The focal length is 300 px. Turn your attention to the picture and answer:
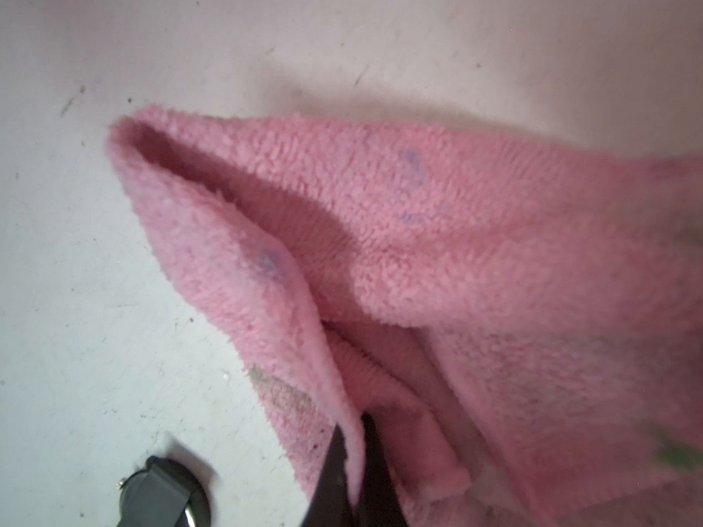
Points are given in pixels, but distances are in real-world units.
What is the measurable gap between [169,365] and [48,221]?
8.6 centimetres

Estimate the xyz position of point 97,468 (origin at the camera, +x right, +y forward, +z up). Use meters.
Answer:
(-0.119, 0.142, -0.090)

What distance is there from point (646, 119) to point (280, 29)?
11.2 cm

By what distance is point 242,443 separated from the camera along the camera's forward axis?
11.9cm

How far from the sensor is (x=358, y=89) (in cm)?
9.4

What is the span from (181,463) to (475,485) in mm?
118

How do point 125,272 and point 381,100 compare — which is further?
point 125,272

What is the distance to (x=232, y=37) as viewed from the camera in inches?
4.16

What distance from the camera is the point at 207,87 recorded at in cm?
11.0

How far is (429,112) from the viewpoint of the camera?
8.8cm

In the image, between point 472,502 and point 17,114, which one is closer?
point 472,502

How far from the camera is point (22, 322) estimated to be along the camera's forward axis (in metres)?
0.149

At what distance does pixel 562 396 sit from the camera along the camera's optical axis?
7.8 centimetres

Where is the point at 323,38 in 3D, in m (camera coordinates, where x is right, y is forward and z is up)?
(-0.009, 0.096, 0.068)

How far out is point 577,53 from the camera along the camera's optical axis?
7.8 cm

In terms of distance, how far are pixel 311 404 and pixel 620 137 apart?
0.373ft

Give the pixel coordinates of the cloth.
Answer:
(478,237)

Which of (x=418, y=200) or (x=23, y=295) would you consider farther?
(x=23, y=295)
